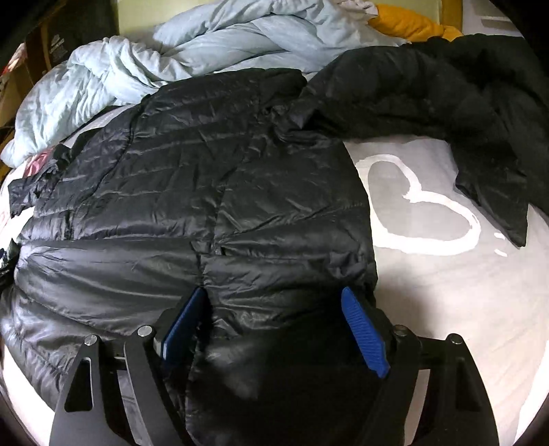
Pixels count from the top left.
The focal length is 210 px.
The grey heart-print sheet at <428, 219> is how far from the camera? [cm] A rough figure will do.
approximately 14 cm
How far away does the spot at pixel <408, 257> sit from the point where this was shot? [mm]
approximately 122 mm
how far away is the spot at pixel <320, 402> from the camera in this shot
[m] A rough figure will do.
approximately 0.07 m
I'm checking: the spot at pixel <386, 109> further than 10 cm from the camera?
yes
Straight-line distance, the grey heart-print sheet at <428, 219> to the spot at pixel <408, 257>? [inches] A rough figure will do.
approximately 2 in
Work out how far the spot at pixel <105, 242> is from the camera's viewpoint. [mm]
approximately 130 mm
